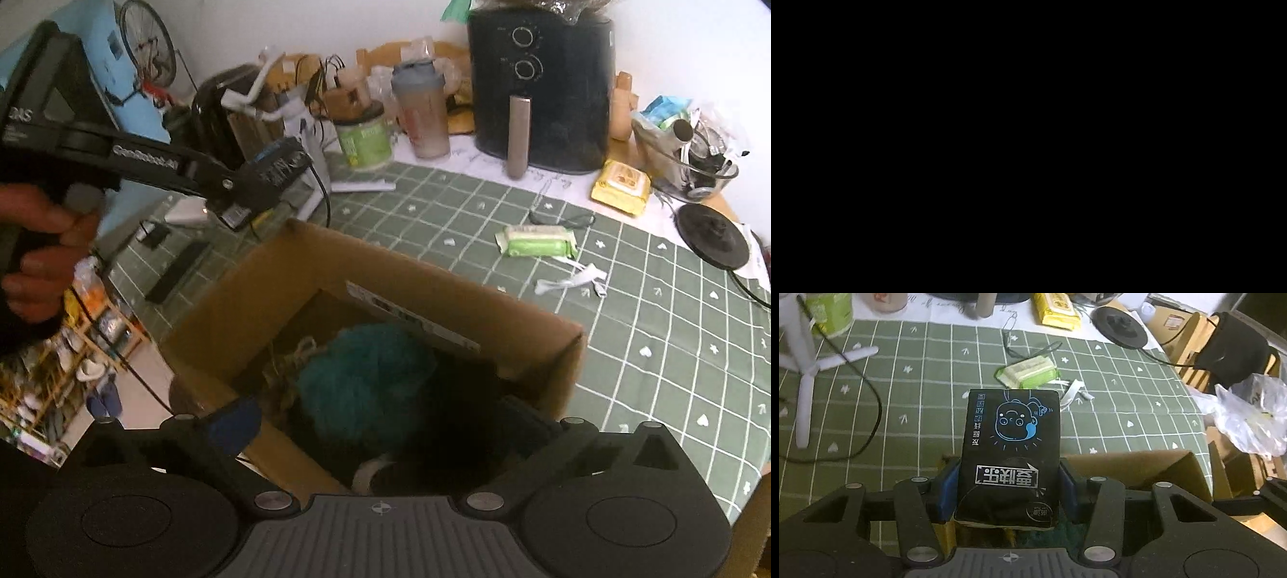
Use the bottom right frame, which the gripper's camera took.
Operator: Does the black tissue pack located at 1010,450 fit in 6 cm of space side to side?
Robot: Yes.
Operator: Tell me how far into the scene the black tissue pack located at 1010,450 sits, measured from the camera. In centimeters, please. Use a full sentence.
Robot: The black tissue pack located at 1010,450 is at a depth of 13.7 cm.
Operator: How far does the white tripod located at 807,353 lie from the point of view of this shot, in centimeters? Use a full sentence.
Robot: The range from the camera to the white tripod located at 807,353 is 34.7 cm.
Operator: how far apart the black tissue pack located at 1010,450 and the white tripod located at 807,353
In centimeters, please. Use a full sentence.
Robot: The 3D distance between the black tissue pack located at 1010,450 and the white tripod located at 807,353 comes to 36.3 cm.
